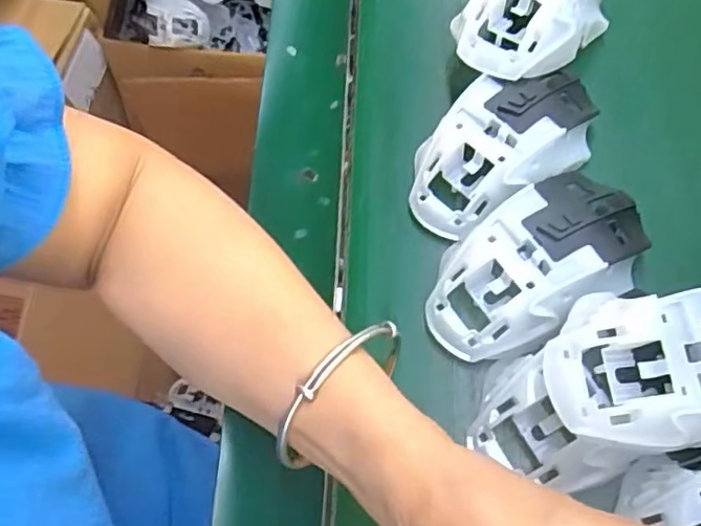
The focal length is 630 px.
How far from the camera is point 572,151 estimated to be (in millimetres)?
323

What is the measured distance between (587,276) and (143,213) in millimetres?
197

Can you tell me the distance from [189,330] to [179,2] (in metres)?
0.697

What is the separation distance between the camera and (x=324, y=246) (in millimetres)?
332

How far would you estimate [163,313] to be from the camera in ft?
0.886

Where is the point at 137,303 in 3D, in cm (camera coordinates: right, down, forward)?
(-9.1, 1.7, 28.0)

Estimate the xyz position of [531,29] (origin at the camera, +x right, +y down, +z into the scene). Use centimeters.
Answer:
(9.3, -12.0, 31.9)

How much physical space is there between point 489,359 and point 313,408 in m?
0.103

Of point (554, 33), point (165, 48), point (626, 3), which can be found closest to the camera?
point (554, 33)

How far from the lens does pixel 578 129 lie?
0.320 m

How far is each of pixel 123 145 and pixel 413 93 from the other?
16.6 centimetres

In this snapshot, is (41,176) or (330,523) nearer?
(41,176)

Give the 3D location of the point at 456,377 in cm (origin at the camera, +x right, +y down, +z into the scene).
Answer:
(5.2, 5.6, 30.5)

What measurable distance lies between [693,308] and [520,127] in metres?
0.121

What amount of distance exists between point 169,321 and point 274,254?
52 mm

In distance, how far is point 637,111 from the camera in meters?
0.359

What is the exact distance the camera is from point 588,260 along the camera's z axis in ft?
0.911

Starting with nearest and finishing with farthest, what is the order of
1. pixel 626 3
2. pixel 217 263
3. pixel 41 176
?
pixel 41 176, pixel 217 263, pixel 626 3

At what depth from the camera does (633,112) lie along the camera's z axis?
0.357 meters

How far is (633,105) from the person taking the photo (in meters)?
0.359

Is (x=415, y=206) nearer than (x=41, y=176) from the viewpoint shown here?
No

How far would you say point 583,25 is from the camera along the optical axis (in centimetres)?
33.6

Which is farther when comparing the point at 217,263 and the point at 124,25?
the point at 124,25
